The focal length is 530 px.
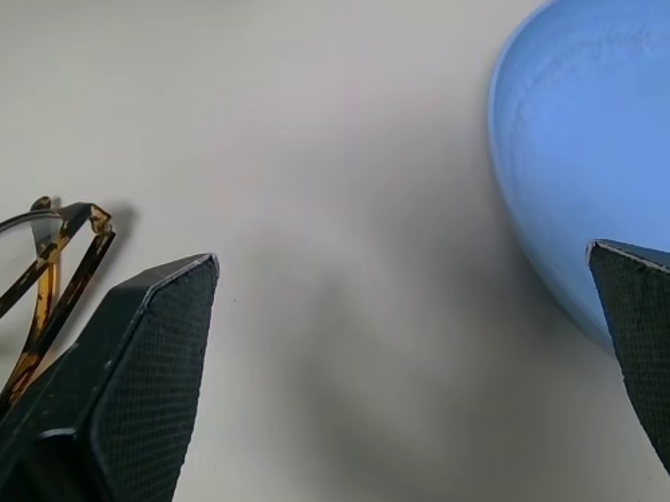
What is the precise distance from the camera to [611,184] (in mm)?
190

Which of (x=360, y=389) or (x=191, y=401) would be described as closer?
(x=191, y=401)

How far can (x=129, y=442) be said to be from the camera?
0.066 metres

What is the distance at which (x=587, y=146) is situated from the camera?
19.7 centimetres

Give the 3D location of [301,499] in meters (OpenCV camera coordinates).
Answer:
(-0.008, 0.063, 0.134)

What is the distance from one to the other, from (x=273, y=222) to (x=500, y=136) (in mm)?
85

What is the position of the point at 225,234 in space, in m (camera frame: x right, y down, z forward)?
(-0.035, -0.006, 0.172)

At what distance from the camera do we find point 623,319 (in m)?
0.088

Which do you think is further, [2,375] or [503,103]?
[503,103]

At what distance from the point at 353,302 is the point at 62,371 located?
10.8 cm

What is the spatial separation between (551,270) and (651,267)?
8.3cm

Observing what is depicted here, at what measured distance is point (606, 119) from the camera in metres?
0.204

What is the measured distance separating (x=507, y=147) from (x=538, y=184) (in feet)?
0.057

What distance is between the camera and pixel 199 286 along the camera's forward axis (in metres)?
0.093

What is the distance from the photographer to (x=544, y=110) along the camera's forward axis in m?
0.201

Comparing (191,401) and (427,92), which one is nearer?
(191,401)

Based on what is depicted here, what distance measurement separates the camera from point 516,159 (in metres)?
0.185

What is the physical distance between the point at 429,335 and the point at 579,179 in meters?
0.084

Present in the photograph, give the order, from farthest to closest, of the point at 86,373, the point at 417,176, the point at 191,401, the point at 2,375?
1. the point at 417,176
2. the point at 2,375
3. the point at 191,401
4. the point at 86,373

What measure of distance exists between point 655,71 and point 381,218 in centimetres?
14.4

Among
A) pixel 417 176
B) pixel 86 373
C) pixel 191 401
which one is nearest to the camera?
pixel 86 373

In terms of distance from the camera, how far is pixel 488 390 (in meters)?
0.153

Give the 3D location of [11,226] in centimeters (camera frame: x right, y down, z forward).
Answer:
(-10.0, -0.8, 16.4)
